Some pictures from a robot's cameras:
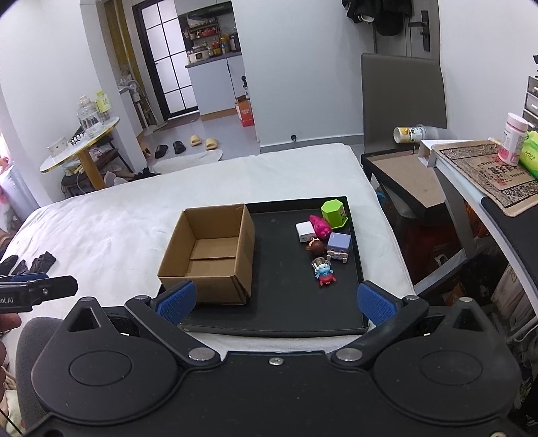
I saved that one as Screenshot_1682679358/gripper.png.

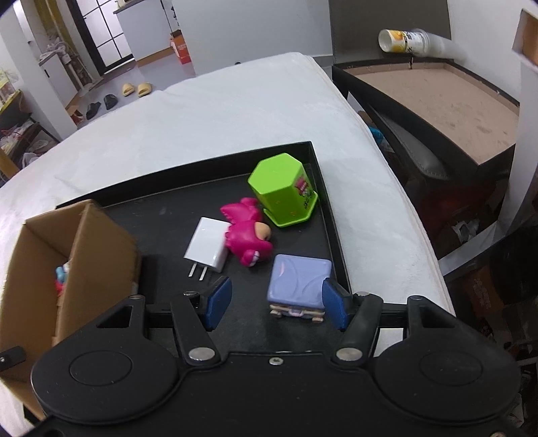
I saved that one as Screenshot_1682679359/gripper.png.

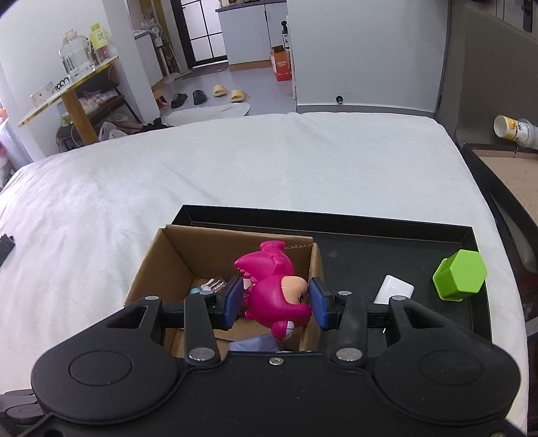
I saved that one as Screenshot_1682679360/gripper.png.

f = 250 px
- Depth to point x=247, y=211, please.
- about 33.1 cm
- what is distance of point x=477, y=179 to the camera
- about 39.9 cm
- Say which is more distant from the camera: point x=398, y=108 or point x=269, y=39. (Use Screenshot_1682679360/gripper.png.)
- point x=269, y=39
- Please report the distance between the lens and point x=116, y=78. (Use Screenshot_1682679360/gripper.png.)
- about 120.6 cm
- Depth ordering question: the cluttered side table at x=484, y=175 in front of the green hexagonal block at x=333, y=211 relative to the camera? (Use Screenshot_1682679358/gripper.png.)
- yes
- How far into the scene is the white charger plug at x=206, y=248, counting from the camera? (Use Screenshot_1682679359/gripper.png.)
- about 22.8 cm
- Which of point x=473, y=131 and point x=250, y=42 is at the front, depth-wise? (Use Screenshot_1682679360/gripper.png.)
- point x=473, y=131
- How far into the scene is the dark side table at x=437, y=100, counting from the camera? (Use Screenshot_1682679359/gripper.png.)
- about 37.6 cm
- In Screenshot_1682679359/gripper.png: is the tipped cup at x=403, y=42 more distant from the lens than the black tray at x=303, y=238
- yes
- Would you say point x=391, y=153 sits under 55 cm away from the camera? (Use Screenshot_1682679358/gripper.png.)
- no
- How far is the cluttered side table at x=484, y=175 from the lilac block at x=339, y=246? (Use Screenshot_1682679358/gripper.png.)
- about 31.0 cm
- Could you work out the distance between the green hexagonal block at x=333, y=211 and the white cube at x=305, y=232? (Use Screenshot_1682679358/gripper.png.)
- about 7.7 cm
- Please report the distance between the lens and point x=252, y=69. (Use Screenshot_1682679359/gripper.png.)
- about 45.5 cm
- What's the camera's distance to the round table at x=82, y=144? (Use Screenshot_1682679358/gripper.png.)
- about 90.5 cm
